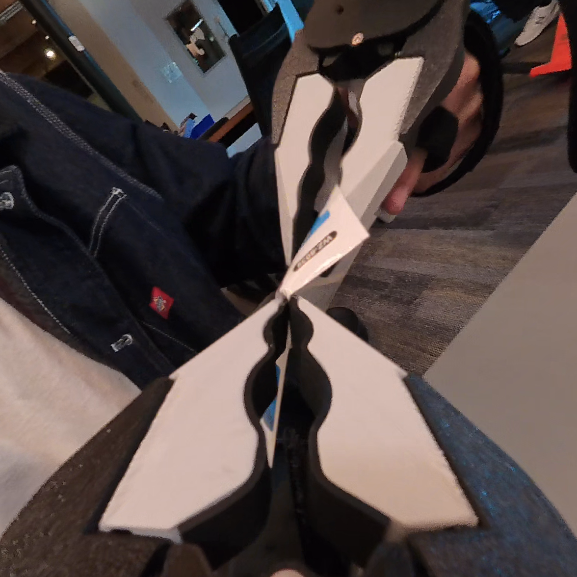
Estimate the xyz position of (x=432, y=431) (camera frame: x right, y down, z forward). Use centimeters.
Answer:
(2.9, 3.0, 7.7)

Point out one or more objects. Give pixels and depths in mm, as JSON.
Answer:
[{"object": "sheet", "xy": [323, 247], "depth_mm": 159}]

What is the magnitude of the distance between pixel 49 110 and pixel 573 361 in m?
0.456

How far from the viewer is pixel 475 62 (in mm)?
229

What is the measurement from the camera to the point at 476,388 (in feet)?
0.789

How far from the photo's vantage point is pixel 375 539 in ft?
0.197

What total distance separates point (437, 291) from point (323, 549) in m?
1.317

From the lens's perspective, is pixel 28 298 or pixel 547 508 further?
pixel 28 298

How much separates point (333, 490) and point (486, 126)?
0.847ft

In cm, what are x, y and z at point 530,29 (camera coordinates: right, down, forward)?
(146.2, -152.2, 261.6)

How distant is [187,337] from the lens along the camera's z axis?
14.70 inches

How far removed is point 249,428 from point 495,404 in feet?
0.661

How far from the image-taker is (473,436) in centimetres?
7.5

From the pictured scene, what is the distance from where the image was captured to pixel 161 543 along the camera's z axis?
0.186 feet

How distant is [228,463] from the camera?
0.229 ft

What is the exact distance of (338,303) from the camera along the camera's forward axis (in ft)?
5.672
